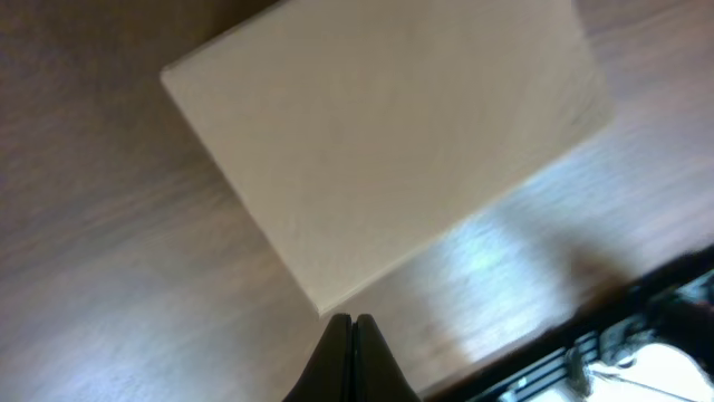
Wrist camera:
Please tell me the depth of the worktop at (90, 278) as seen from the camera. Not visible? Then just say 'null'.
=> around 268 mm
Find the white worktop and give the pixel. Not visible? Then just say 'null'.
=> null
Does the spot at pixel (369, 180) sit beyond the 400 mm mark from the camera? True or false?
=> false
